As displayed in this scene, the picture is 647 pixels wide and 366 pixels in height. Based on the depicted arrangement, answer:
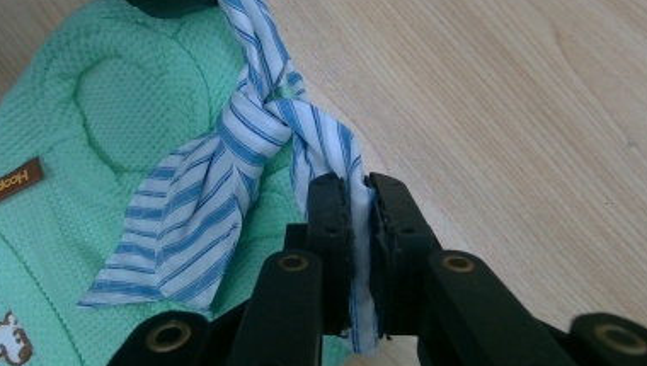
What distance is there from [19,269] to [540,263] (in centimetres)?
21.0

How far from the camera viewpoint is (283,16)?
0.549 feet

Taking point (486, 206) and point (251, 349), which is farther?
point (486, 206)

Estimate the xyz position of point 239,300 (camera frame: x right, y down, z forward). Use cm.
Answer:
(-3.0, 4.2, 13.2)

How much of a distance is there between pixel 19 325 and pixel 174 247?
82 millimetres

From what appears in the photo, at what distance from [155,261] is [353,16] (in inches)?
5.16

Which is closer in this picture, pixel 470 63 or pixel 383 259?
pixel 383 259

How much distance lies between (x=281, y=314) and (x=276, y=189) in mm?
85

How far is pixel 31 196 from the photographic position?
15.2 centimetres

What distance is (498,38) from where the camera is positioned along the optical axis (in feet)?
0.54

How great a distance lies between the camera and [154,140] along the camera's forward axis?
14.6 centimetres

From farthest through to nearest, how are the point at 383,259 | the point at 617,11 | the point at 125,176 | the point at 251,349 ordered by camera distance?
the point at 617,11, the point at 125,176, the point at 383,259, the point at 251,349

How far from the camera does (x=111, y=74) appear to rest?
0.502 feet

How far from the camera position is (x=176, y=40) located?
14.8 cm

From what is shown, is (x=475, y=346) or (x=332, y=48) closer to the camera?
(x=475, y=346)

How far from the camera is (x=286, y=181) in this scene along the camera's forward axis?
136 millimetres

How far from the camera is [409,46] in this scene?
164 mm

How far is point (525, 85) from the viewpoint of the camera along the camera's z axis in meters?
0.16

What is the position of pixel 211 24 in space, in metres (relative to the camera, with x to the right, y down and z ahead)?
(-0.045, -0.064, 0.149)

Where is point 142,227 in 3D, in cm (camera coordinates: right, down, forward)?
(-6.5, 1.6, 13.3)

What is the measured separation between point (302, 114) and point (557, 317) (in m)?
0.13

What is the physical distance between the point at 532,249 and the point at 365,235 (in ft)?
0.31

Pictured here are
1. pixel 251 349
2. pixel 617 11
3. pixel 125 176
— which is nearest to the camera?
pixel 251 349
